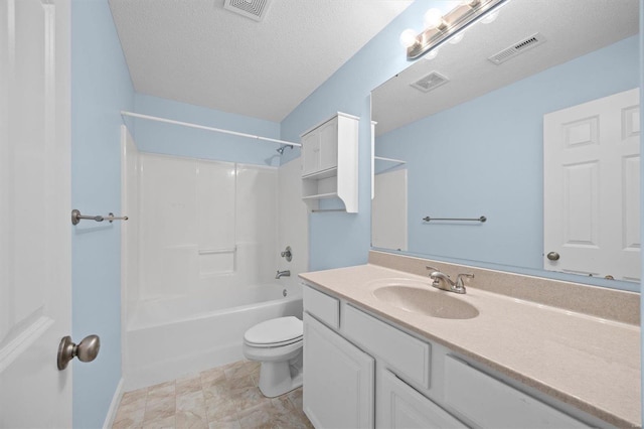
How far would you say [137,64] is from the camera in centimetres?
198

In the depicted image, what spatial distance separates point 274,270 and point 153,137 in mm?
1997

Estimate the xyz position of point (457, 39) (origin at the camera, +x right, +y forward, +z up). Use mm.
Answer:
(668, 1201, 862)

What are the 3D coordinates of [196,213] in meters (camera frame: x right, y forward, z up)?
(-1.41, 2.73, 0.01)

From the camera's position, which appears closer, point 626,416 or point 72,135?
point 626,416

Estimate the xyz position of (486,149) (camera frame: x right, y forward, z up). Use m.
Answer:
(0.74, 1.10, 0.29)

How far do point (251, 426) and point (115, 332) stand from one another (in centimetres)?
103

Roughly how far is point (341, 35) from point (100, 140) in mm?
1575

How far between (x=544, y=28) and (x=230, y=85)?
2220mm

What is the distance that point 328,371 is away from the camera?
3.85 feet

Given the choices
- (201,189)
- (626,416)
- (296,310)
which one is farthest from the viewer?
(201,189)

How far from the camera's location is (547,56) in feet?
2.97

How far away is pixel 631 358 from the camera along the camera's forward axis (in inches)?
23.0

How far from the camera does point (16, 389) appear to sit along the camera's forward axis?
13.5 inches

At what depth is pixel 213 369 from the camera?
1.95 metres

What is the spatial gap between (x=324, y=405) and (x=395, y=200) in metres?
1.17

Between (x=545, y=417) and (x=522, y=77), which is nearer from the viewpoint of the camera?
(x=545, y=417)

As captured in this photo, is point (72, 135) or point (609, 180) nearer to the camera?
point (609, 180)

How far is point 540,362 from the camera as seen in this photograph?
22.3 inches

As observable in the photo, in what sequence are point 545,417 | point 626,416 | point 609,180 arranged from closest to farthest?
1. point 626,416
2. point 545,417
3. point 609,180

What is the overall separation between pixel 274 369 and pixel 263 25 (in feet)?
7.52

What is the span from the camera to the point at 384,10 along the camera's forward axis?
4.78ft

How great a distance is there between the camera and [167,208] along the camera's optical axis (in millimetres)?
2574
